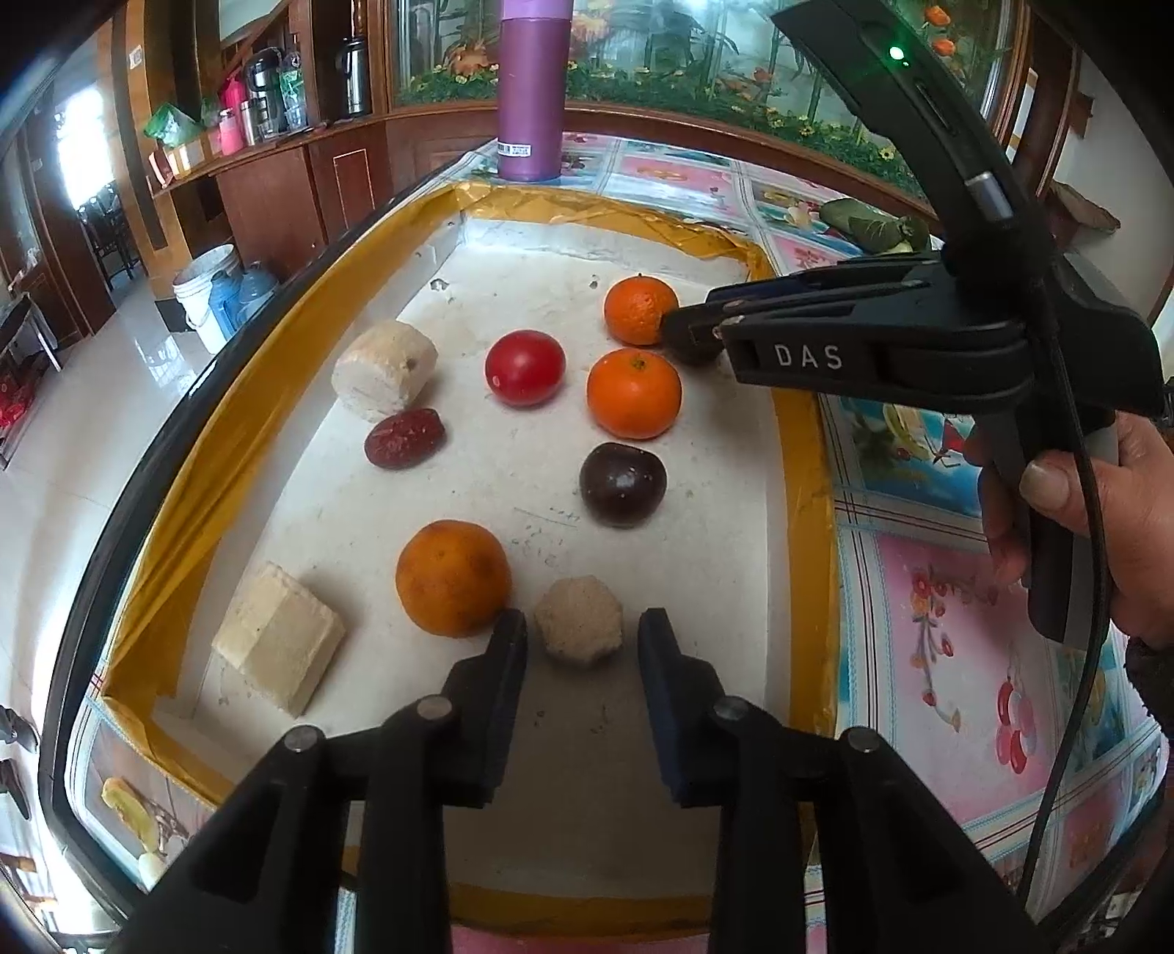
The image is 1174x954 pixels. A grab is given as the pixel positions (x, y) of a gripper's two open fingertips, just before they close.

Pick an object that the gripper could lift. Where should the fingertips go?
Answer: [[283, 765], [319, 548]]

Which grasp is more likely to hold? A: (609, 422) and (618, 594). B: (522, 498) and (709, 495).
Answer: B

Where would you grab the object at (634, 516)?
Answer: [[586, 448], [654, 550]]

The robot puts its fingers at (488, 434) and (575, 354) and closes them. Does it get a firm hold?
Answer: Yes

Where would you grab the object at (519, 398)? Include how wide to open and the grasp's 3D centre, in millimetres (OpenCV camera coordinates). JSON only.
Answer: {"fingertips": [[467, 393], [577, 370]], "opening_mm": 46, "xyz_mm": [-22, -50, 174]}

